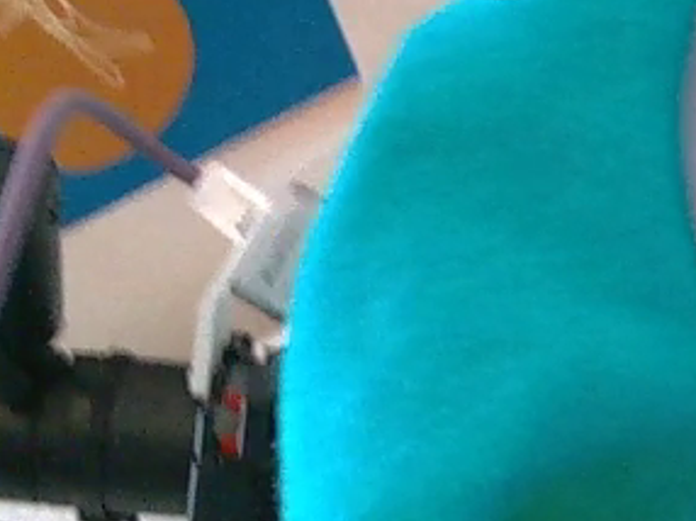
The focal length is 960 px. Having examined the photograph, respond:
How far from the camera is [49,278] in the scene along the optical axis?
30.9 cm

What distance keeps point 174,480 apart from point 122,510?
0.02m

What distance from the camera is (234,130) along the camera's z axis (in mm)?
761

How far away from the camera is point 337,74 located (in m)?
0.78

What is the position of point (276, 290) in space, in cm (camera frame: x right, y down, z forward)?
(-2.3, 1.0, 31.6)

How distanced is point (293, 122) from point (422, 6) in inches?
5.54

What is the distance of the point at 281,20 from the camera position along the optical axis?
0.75 meters

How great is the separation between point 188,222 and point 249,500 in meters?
0.48

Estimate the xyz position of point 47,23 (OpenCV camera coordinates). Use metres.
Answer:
(-0.210, -0.166, 0.691)

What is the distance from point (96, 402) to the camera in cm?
32.3

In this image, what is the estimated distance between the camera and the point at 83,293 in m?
0.76

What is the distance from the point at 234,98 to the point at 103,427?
46.8cm

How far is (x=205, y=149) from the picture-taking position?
29.80 inches

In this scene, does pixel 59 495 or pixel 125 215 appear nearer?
pixel 59 495

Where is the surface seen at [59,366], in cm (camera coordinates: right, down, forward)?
(-9.7, 3.6, 32.7)

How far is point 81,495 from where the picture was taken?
0.32m

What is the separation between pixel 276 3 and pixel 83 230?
0.742 ft

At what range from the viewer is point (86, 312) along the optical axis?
2.506ft

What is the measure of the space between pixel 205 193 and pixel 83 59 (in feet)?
1.31
